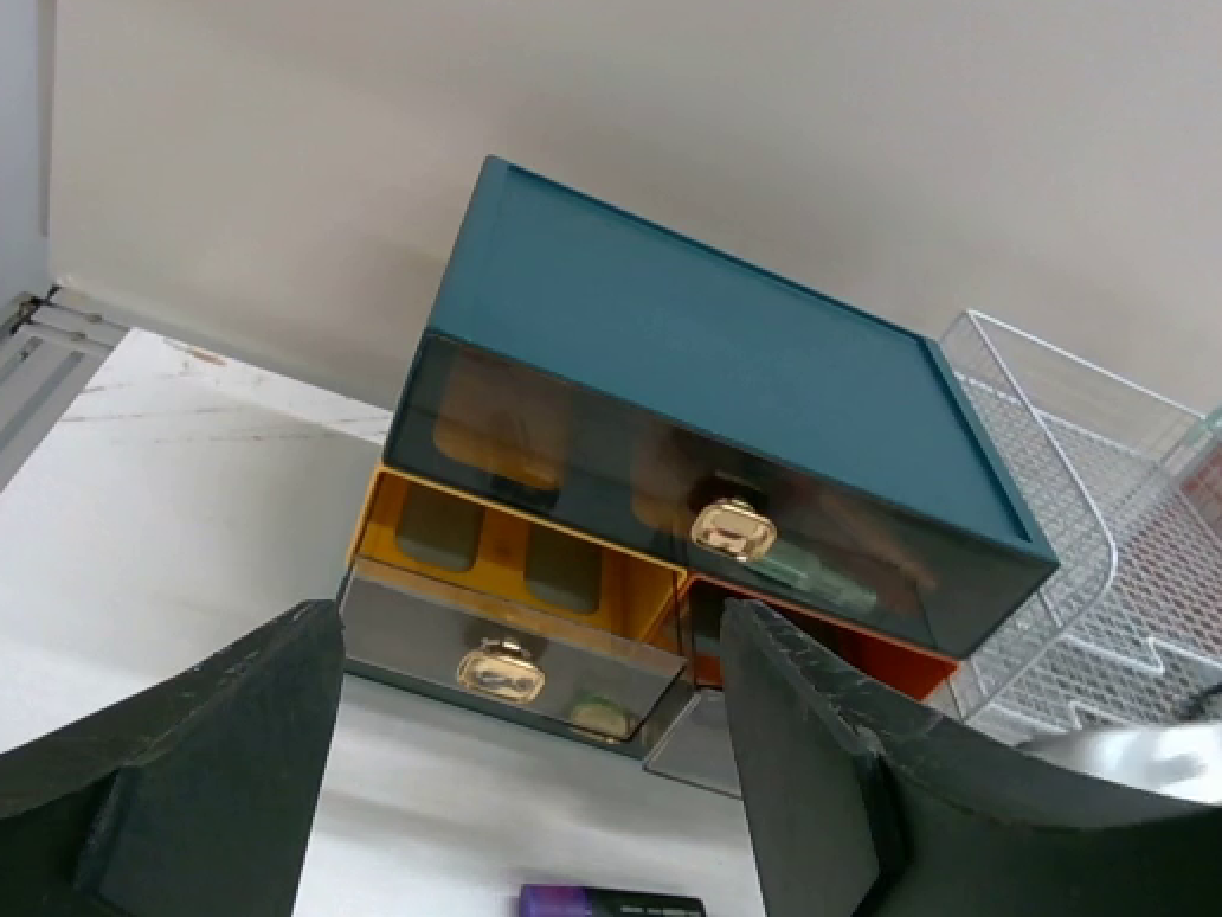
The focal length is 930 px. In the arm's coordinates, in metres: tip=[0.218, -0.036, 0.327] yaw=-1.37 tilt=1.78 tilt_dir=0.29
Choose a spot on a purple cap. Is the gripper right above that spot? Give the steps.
Purple cap: at (550, 913)
Where the gripper would land: below the image
Offset right in the image ~ 0.119 m
Offset up in the image ~ 0.132 m
Image right, in the arm's axes = (cos(yaw), sin(yaw)) = (cos(-1.37), sin(-1.37)) = (0.199, -0.980)
Image up, in the arm's axes = (-sin(yaw), cos(yaw)) = (0.980, 0.199)
Move = offset right * image right + offset up * image up = 0.119 * (0.199, -0.980) + 0.132 * (0.980, 0.199) = (0.153, -0.090) m
Target = tip + move = (0.218, -0.036) + (0.153, -0.090) = (0.371, -0.126) m
Length of the move = sqrt(0.153**2 + (-0.090)**2) = 0.178 m
Lined up (within 0.02 m)? 0.178 >= 0.02, so no
